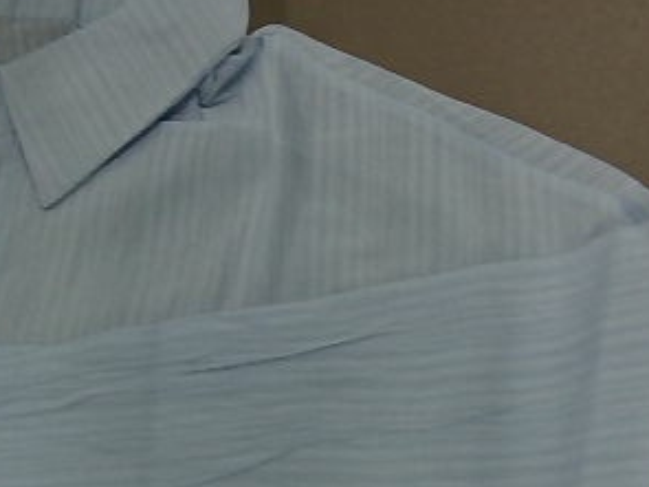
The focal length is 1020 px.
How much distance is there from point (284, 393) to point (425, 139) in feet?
0.348

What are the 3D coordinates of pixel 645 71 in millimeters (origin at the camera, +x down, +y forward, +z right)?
(-61, 384, 114)

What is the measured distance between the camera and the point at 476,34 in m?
0.393

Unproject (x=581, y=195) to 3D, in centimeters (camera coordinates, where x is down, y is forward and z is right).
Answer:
(-1.6, 36.7, 8.9)

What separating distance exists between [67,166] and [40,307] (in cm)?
5.6

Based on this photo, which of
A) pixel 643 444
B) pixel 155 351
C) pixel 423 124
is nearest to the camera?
pixel 643 444

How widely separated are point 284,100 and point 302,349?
0.314 ft

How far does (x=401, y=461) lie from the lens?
337 millimetres

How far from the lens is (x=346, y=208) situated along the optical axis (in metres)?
0.371

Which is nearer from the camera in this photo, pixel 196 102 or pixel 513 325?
pixel 513 325

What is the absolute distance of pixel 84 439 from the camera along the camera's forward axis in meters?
0.344

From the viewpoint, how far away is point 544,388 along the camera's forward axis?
0.342 meters

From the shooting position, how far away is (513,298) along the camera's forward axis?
355 millimetres

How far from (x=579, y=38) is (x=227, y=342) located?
0.171 m

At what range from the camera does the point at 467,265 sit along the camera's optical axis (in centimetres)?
36.1

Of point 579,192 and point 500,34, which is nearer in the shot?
point 579,192

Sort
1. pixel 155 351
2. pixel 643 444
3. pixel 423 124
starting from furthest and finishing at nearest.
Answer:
1. pixel 423 124
2. pixel 155 351
3. pixel 643 444

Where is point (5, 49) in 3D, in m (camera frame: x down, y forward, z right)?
(-0.078, 0.403, -0.128)

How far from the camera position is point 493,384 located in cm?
34.5

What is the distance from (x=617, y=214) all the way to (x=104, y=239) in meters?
0.181

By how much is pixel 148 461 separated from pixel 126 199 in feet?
0.322

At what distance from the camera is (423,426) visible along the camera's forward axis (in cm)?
34.1

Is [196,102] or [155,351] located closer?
[155,351]
